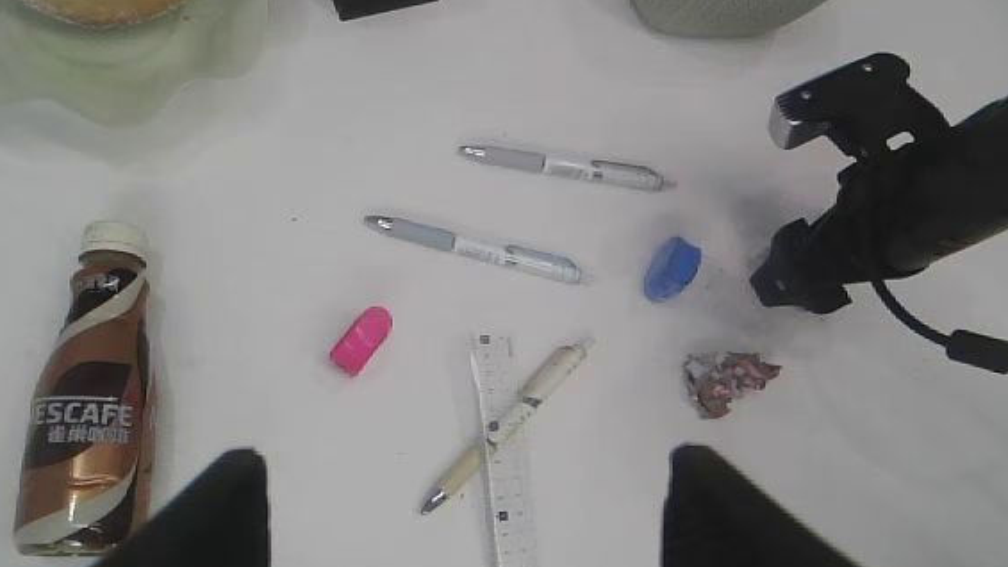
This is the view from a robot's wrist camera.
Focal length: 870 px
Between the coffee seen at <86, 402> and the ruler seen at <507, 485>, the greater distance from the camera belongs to the ruler.
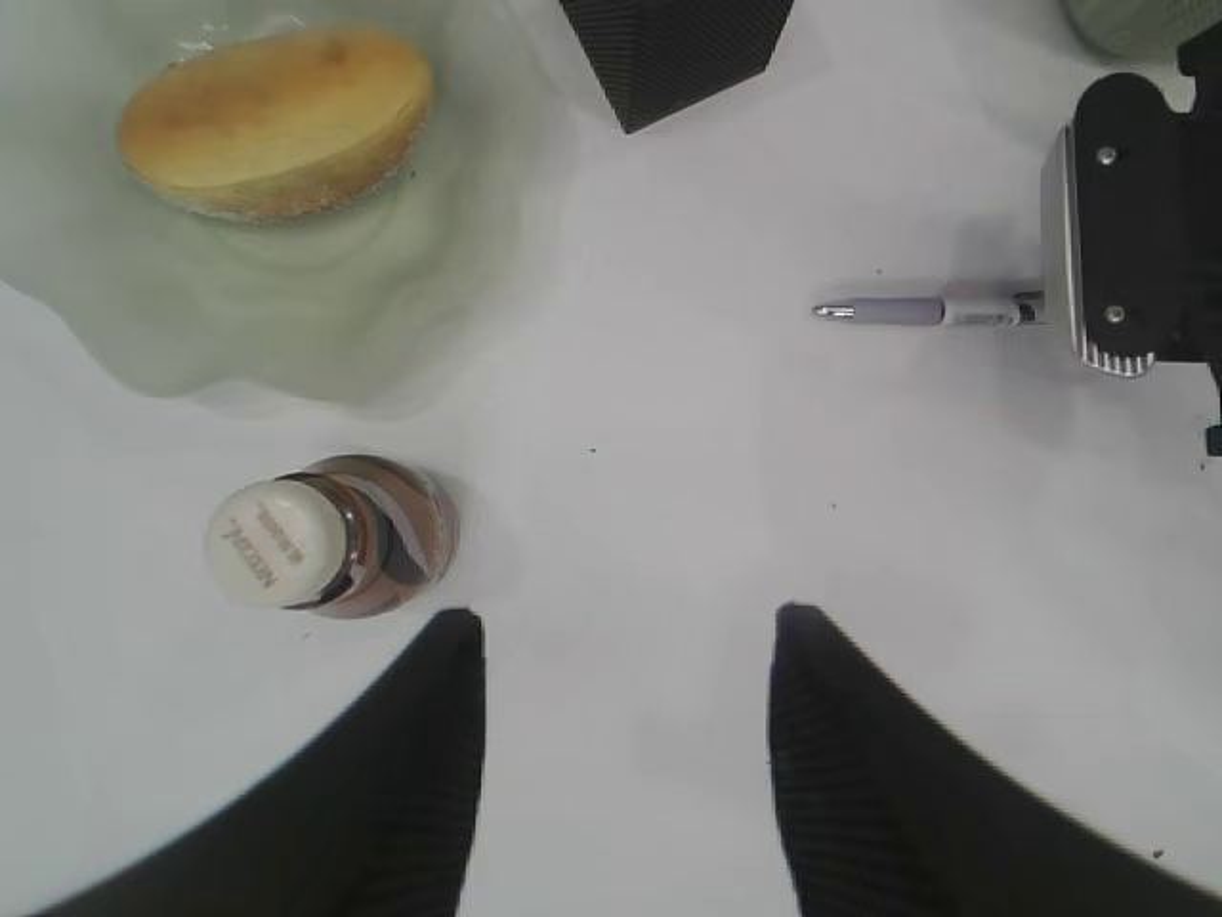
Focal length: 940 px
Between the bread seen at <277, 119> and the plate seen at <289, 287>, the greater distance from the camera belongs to the plate.
